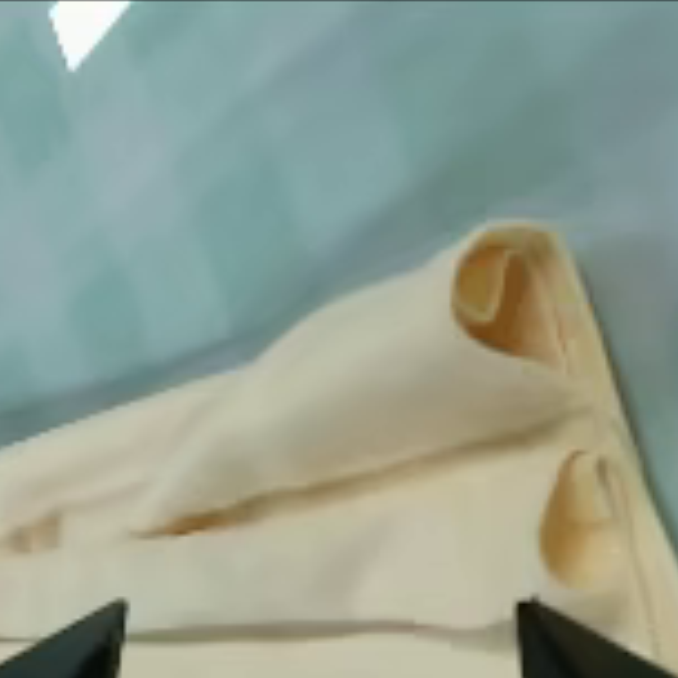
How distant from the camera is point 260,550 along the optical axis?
10.77 inches

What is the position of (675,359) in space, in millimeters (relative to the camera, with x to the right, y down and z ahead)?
(62, 4, 192)

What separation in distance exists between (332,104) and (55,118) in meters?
0.115

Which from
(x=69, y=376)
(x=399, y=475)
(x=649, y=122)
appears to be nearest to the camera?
(x=649, y=122)

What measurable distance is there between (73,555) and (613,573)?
212 millimetres

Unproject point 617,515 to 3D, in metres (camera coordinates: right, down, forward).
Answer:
(0.056, 0.035, 0.203)

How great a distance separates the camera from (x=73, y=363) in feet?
1.122

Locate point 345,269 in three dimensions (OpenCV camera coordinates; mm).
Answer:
(2, -16, 245)

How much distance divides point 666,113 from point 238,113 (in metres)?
0.112

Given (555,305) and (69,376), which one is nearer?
(555,305)

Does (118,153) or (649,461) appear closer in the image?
(649,461)

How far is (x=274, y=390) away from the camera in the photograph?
0.254 metres

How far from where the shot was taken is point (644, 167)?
0.188m

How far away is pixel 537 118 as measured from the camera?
20.1 centimetres

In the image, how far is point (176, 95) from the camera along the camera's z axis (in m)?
0.272

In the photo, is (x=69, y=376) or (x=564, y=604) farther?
(x=69, y=376)

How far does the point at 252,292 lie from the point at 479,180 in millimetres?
80

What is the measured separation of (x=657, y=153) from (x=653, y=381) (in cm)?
4.2

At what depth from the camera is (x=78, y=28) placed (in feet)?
0.973

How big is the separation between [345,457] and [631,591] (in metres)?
0.074

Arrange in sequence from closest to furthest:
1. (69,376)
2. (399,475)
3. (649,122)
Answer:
(649,122)
(399,475)
(69,376)

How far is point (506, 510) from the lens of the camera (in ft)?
0.725

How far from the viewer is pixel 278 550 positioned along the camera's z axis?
0.269 m
